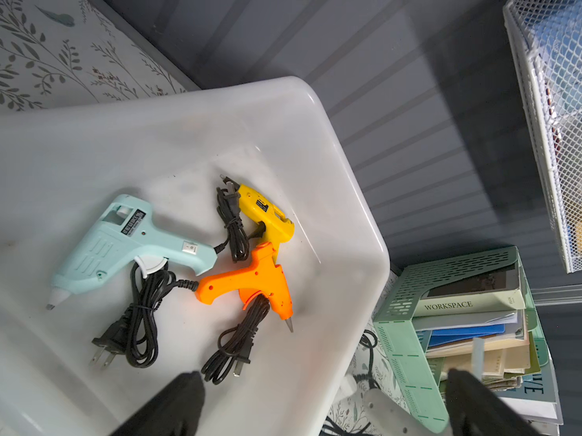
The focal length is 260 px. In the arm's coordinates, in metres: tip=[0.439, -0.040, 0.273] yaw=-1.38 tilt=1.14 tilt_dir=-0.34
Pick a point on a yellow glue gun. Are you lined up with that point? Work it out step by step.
Yellow glue gun: at (257, 207)
Going straight down, the gripper lands at: (123, 371)
Gap right in the picture ≈ 0.101 m
Gap up in the picture ≈ 0.196 m
Picture right, in the arm's axes = (cos(yaw), sin(yaw)) = (cos(-1.38), sin(-1.38)) = (0.190, -0.982)
Picture up, in the arm's axes = (-sin(yaw), cos(yaw)) = (0.982, 0.190)
Move = gap right × picture right + gap up × picture up = 0.101 × (0.190, -0.982) + 0.196 × (0.982, 0.190) = (0.212, -0.062) m
Goal = tip + move = (0.439, -0.040) + (0.212, -0.062) = (0.651, -0.102) m
Distance to move = √(0.212² + (-0.062)²) = 0.221 m
Lined up (within 0.02 m)? 0.221 ≥ 0.02, so no
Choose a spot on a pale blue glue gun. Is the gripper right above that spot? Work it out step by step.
Pale blue glue gun: at (123, 239)
Going straight down, the gripper lands at: (123, 371)
Gap right in the picture ≈ -0.035 m
Gap up in the picture ≈ 0.108 m
Picture right, in the arm's axes = (cos(yaw), sin(yaw)) = (cos(-1.38), sin(-1.38)) = (0.190, -0.982)
Picture up, in the arm's axes = (-sin(yaw), cos(yaw)) = (0.982, 0.190)
Move = gap right × picture right + gap up × picture up = -0.035 × (0.190, -0.982) + 0.108 × (0.982, 0.190) = (0.099, 0.055) m
Goal = tip + move = (0.439, -0.040) + (0.099, 0.055) = (0.538, 0.015) m
Distance to move = √(0.099² + 0.055²) = 0.113 m
Lined up (within 0.02 m)? 0.113 ≥ 0.02, so no
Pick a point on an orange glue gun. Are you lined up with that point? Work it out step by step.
Orange glue gun: at (257, 280)
Going straight down, the gripper lands at: (123, 371)
Gap right in the picture ≈ 0.108 m
Gap up in the picture ≈ 0.097 m
Picture right, in the arm's axes = (cos(yaw), sin(yaw)) = (cos(-1.38), sin(-1.38)) = (0.190, -0.982)
Picture up, in the arm's axes = (-sin(yaw), cos(yaw)) = (0.982, 0.190)
Move = gap right × picture right + gap up × picture up = 0.108 × (0.190, -0.982) + 0.097 × (0.982, 0.190) = (0.116, -0.088) m
Goal = tip + move = (0.439, -0.040) + (0.116, -0.088) = (0.555, -0.128) m
Distance to move = √(0.116² + (-0.088)²) = 0.146 m
Lined up (within 0.02 m)? 0.146 ≥ 0.02, so no
